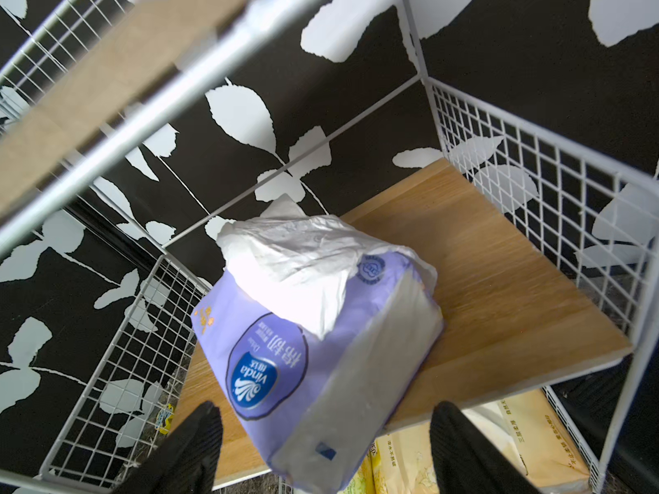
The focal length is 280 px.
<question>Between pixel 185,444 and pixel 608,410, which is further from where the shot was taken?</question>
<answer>pixel 608,410</answer>
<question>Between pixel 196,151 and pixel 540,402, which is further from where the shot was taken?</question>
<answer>pixel 196,151</answer>
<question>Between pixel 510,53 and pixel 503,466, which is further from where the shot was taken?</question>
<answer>pixel 510,53</answer>
